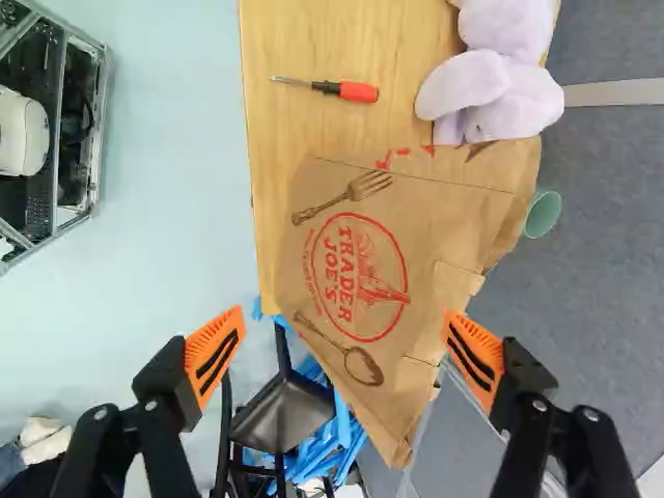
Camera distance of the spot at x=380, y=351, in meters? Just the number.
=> 0.322
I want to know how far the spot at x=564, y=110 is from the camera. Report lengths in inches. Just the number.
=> 20.2
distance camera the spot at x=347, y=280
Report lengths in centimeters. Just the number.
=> 36.4
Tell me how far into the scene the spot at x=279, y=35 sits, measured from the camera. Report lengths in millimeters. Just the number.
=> 350
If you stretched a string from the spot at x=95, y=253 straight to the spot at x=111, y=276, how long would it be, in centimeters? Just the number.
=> 11.2
